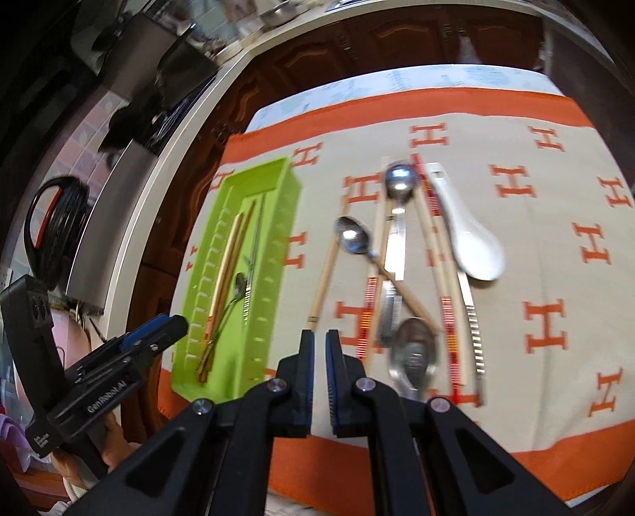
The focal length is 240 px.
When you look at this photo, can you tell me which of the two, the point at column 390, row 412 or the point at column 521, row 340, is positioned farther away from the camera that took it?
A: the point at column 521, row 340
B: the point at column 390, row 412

A

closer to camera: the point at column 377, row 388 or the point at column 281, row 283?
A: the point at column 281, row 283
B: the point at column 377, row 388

B

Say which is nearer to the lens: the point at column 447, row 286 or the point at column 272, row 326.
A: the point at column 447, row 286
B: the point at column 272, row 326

A

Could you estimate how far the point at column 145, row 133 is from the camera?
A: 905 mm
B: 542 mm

B

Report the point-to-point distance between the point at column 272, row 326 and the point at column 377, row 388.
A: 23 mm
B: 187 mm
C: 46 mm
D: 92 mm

B

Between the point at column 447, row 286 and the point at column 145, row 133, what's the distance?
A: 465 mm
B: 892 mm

B

